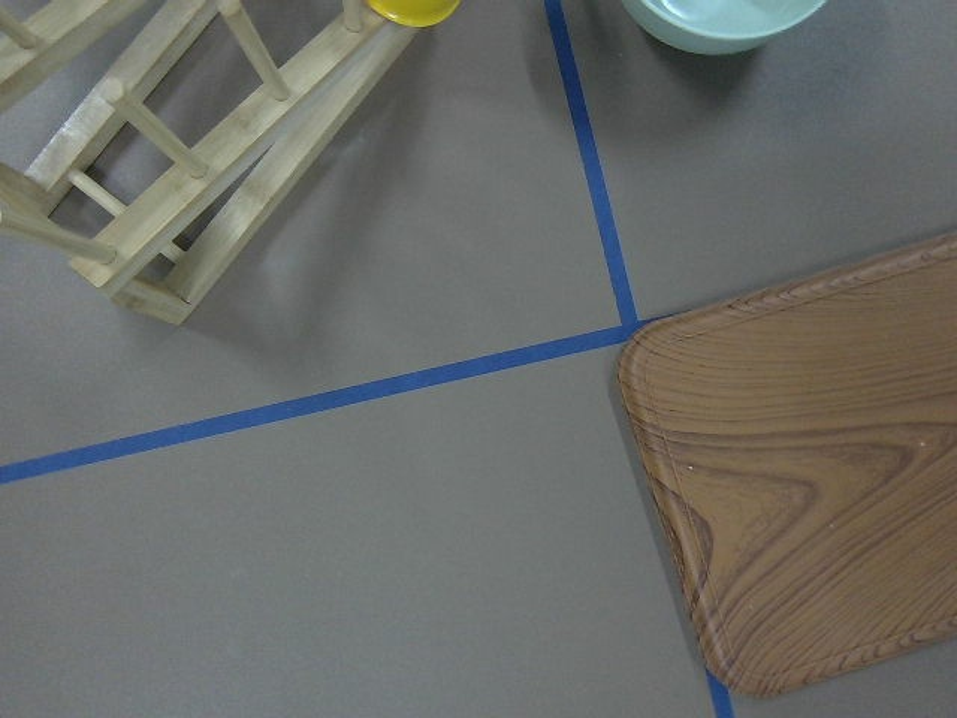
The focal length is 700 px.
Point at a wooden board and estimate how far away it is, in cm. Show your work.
Pixel: (793, 407)
Edges: (781, 287), (890, 655)
Apparent size = sqrt((890 - 781)**2 + (655 - 287)**2) = 384 px
Real size ~ 21.4 cm
Distance = focal length * real size / apparent size = 700 * 21.4 / 384 = 39.0 cm
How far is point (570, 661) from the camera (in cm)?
39.4
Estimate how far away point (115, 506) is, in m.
0.399
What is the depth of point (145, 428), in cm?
40.2
